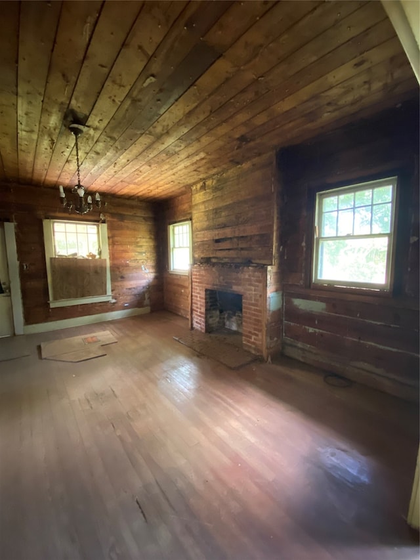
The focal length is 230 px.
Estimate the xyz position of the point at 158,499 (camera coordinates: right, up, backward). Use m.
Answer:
(-0.31, -1.33, -1.42)

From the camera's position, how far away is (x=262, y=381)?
2729 mm

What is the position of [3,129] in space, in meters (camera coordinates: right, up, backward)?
(-2.07, 1.52, -2.35)

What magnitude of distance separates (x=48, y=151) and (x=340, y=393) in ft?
14.3

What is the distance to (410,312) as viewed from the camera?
7.40 ft

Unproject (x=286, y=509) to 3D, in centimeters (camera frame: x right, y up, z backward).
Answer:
(45, -134, -136)

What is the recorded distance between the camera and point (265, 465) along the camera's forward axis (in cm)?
165

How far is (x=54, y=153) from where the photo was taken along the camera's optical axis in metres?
2.94

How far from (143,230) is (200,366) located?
382 centimetres

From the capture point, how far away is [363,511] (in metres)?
1.35

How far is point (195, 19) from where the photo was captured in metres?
1.26

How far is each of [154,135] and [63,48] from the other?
1116 millimetres

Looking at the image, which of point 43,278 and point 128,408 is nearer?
point 128,408

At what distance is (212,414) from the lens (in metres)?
2.18

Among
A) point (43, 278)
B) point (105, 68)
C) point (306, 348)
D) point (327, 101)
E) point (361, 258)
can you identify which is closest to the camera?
point (105, 68)

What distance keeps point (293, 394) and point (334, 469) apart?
2.77 feet

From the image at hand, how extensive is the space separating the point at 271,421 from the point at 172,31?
2.88 metres

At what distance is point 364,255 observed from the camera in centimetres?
258

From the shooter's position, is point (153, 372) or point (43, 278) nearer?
point (153, 372)

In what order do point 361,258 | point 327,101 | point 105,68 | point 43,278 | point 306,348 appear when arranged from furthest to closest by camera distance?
point 43,278
point 306,348
point 361,258
point 327,101
point 105,68

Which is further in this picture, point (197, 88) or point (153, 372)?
point (153, 372)

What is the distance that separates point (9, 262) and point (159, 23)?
4.56 m

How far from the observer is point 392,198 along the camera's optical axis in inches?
91.7
